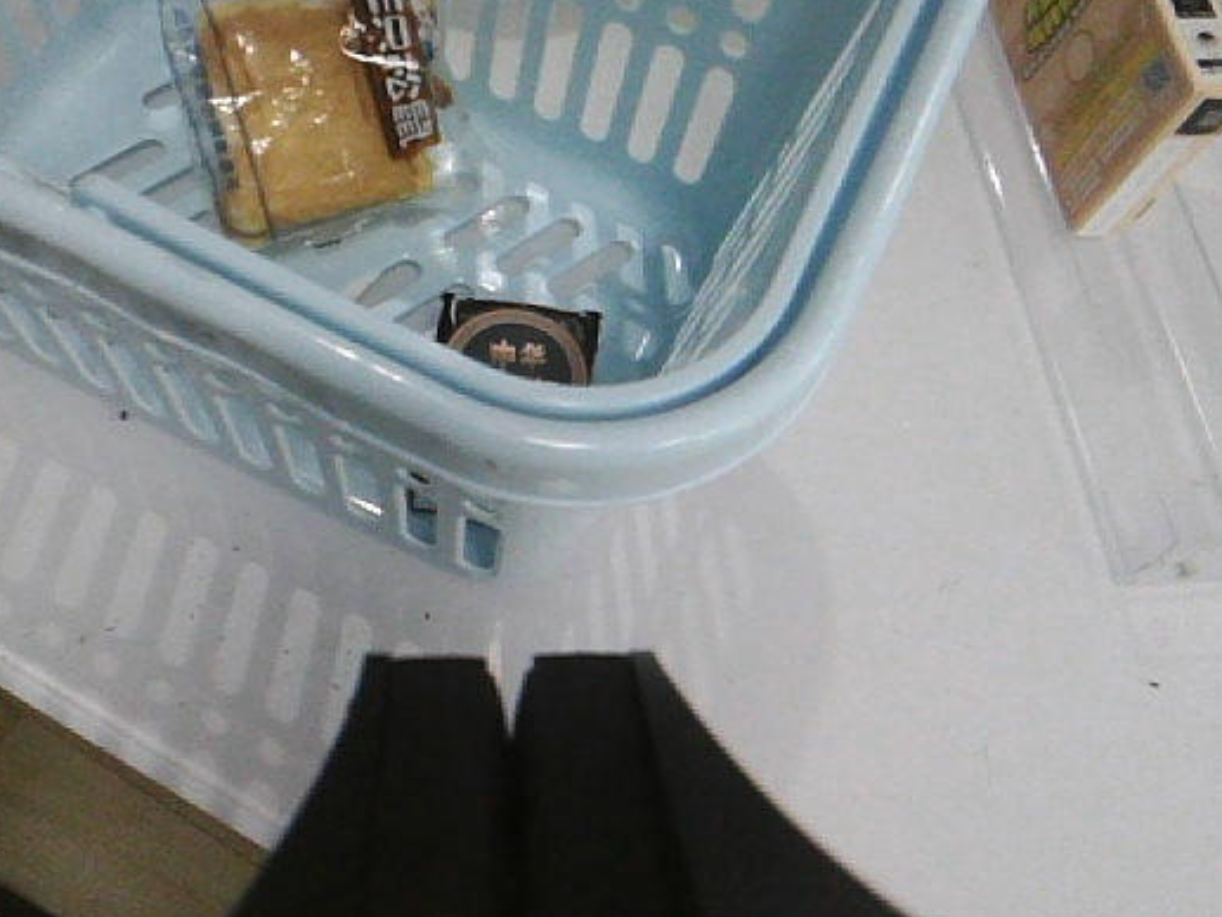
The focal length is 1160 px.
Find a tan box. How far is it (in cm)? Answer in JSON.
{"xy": [1128, 64], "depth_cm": 42.0}
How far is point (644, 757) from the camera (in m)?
0.096
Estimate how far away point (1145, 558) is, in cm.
41.0
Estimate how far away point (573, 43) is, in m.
0.408
